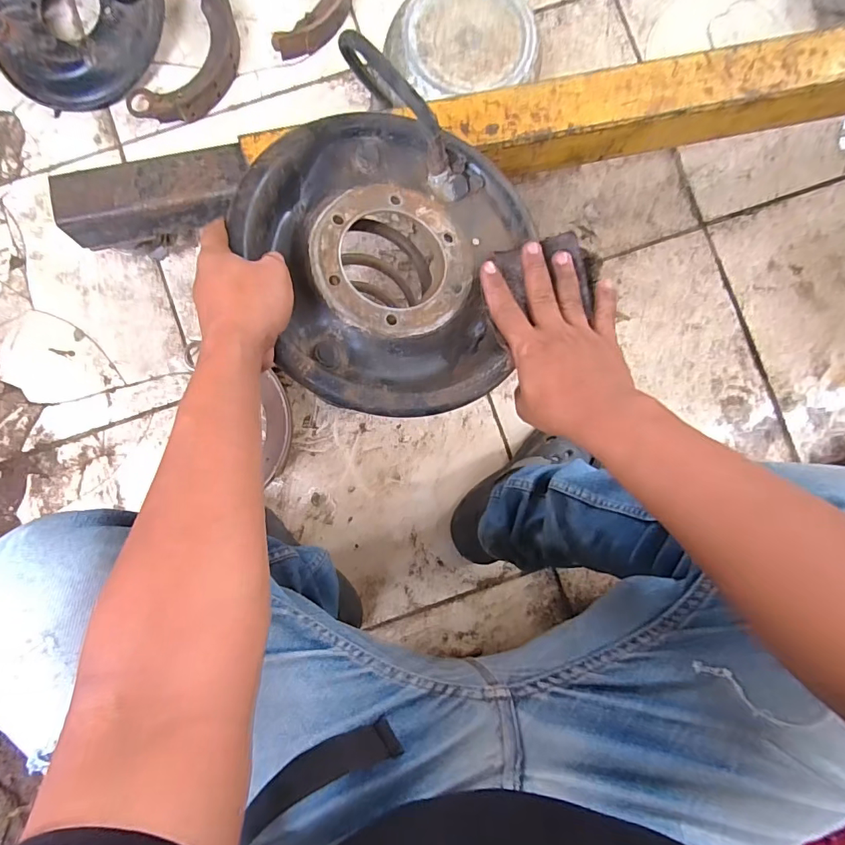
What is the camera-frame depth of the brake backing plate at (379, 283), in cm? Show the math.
Edge pixels: (228, 237), (533, 237)
Physical size across the view: about 25.3 cm
Size in the image = 533 - 228 = 305 px
Focal length: about 470 px
Depth = focal length * physical size / size in the image = 470 * 25.3 / 305 = 39.0 cm
